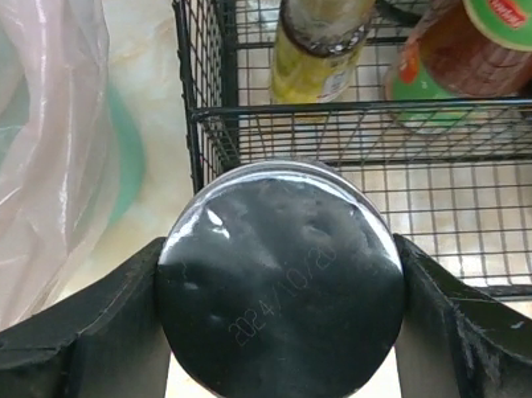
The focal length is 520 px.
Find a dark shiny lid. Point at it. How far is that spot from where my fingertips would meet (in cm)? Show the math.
Where the fingertips would meet: at (284, 251), depth ≈ 14.9 cm
Dark shiny lid: at (281, 277), depth ≈ 11.2 cm
Ahead = object depth - fingertip depth = 11.2 - 14.9 = -3.7 cm
Right of the fingertips ≈ -0.1 cm
Down from the fingertips ≈ 0.1 cm
Distance = √(ahead² + right² + down²) = √((-3.7)² + (-0.1)² + 0.1²) = 3.7 cm
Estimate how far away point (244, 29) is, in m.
0.333
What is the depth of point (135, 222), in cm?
33.3
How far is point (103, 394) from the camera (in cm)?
8.5
